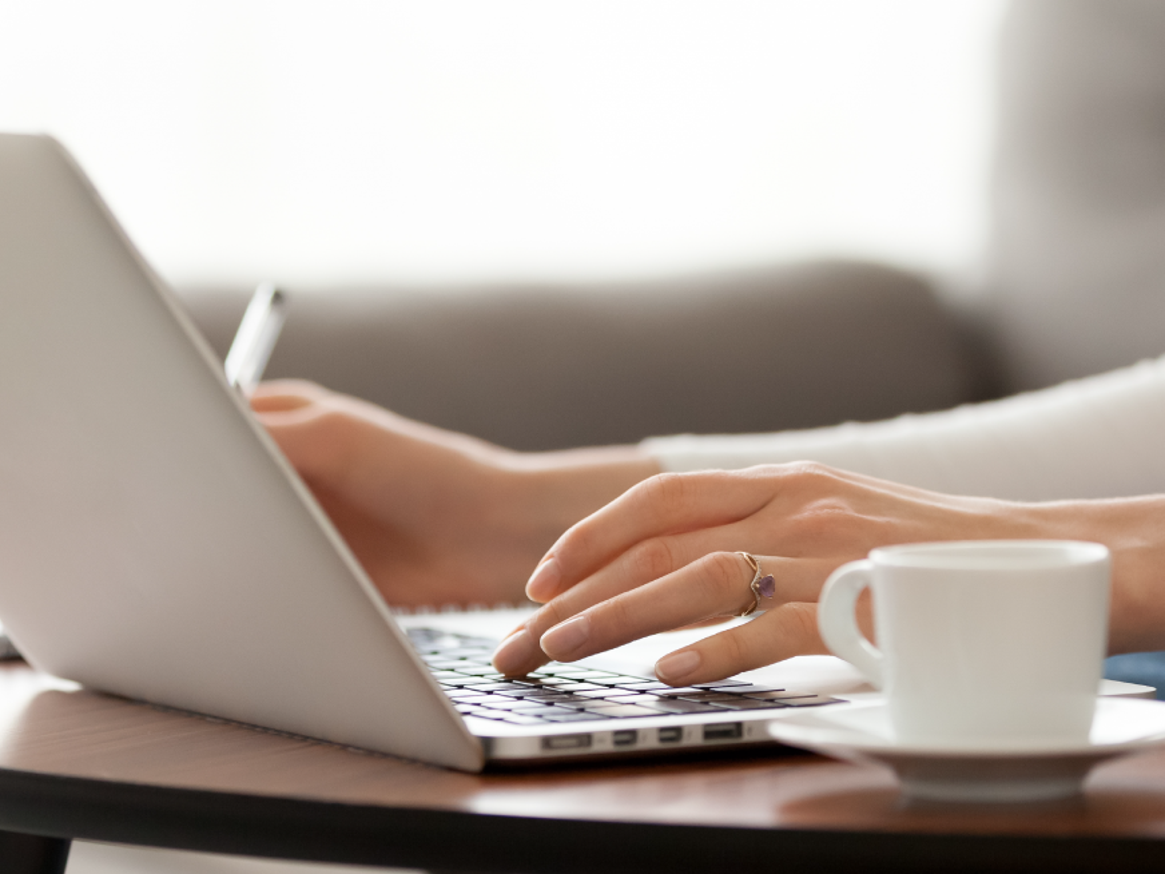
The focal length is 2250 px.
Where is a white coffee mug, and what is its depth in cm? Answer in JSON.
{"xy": [979, 636], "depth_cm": 66.2}
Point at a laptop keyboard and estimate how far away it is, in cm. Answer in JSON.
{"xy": [580, 690], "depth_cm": 83.2}
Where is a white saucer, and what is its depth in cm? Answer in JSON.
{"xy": [994, 757], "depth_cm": 64.5}
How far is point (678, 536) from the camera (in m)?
0.86
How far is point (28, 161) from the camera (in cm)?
72.7
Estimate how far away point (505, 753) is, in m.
0.71
